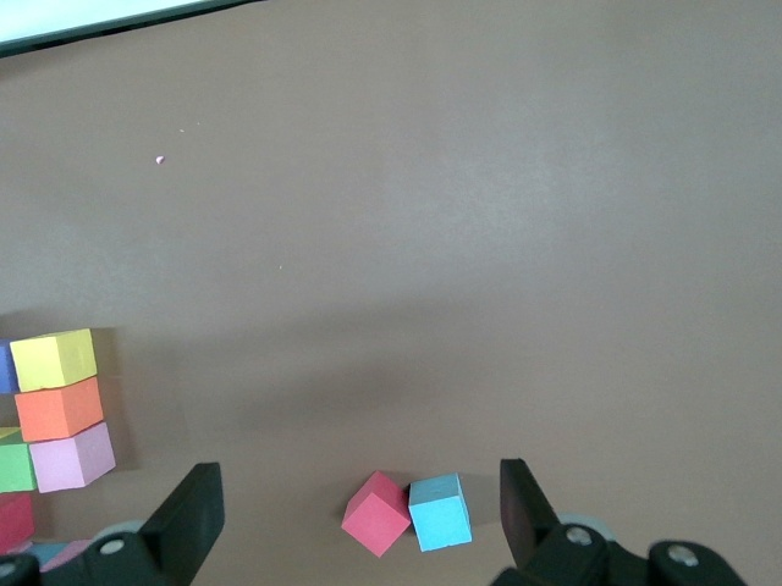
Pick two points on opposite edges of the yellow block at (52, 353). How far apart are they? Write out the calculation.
Actual span: about 6.2 cm
Edge pixels: (50, 335), (58, 386)
Span in the image = sqrt((58 - 50)^2 + (386 - 335)^2) = 52 px
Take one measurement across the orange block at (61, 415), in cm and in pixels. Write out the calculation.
Actual span: about 6.1 cm
Edge pixels: (55, 388), (66, 437)
Span in the image = sqrt((66 - 55)^2 + (437 - 388)^2) = 50 px
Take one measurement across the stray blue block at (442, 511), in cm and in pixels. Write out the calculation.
Actual span: about 6.4 cm
Edge pixels: (412, 518), (466, 506)
Span in the image = sqrt((466 - 412)^2 + (518 - 506)^2) = 55 px
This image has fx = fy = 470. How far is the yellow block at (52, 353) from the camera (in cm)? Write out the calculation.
Distance from the camera = focal length * actual span / span in the image = 470 * 6.2 / 52 = 56.0 cm
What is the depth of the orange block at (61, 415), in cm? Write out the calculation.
Distance from the camera = focal length * actual span / span in the image = 470 * 6.1 / 50 = 57.3 cm
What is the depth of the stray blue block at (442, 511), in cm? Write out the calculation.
Distance from the camera = focal length * actual span / span in the image = 470 * 6.4 / 55 = 54.7 cm
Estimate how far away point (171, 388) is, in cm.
61.6
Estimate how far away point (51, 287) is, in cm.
61.4
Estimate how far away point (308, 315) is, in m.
0.595
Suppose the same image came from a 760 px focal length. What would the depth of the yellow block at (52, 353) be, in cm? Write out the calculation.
Distance from the camera = focal length * actual span / span in the image = 760 * 6.2 / 52 = 90.6 cm
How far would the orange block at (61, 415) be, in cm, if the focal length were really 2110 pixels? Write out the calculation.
Distance from the camera = focal length * actual span / span in the image = 2110 * 6.1 / 50 = 257.4 cm
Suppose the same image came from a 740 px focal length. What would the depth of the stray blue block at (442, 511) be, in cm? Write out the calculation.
Distance from the camera = focal length * actual span / span in the image = 740 * 6.4 / 55 = 86.1 cm
